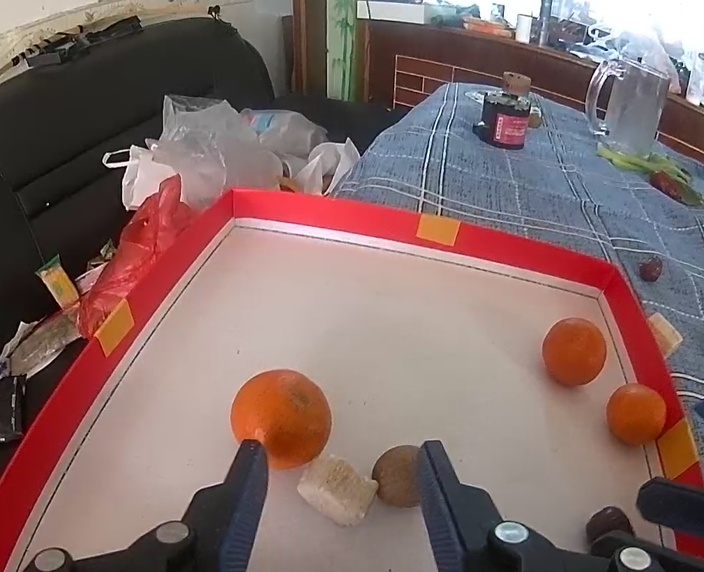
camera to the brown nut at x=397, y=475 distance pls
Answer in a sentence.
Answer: From where the picture was taken, the brown nut at x=397, y=475 is about 13.2 centimeters away.
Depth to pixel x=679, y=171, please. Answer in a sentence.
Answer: The distance from the camera to pixel x=679, y=171 is 47.5 centimeters.
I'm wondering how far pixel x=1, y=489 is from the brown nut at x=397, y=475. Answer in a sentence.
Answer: The distance from the brown nut at x=397, y=475 to pixel x=1, y=489 is 13.9 centimeters.
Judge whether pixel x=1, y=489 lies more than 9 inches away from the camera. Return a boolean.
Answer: False
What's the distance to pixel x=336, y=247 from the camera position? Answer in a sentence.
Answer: Pixel x=336, y=247 has a depth from the camera of 26.9 centimeters.
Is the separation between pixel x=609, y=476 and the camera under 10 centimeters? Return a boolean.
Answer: False
